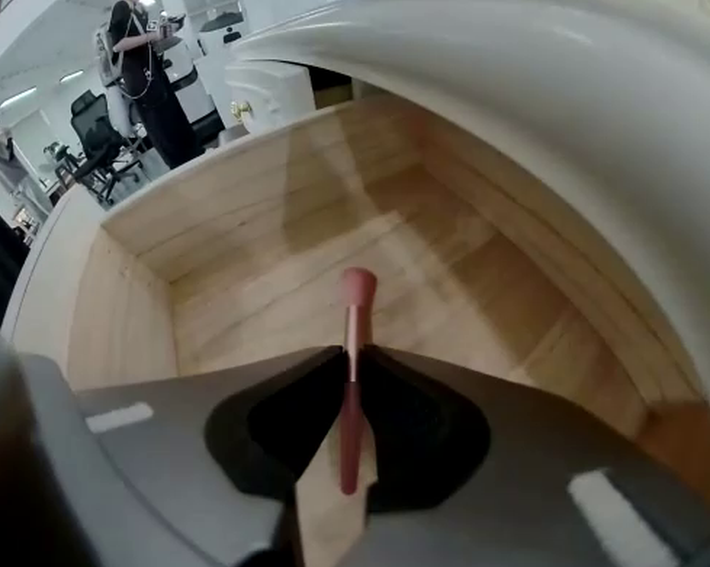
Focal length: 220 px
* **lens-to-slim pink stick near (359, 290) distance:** 0.126 m.
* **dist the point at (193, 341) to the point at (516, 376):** 0.204 m.
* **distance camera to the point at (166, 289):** 0.142 m.
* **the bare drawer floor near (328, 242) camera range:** 0.153 m.
